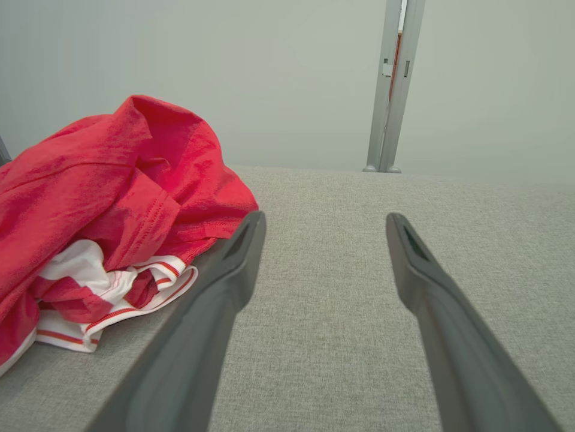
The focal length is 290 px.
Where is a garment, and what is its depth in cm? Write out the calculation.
Position in the image: (67, 249)
Opposite edges: (13, 160), (114, 322)
Size in pixels = √((114 - 13)² + (322 - 160)²) = 191 px
Actual size ≈ 13.0 cm
Distance from the camera = focal length × actual size / size in pixels = 290 × 13.0 / 191 = 19.7 cm
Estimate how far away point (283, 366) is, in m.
0.19
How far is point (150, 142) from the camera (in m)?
0.26
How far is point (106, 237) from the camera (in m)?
0.21
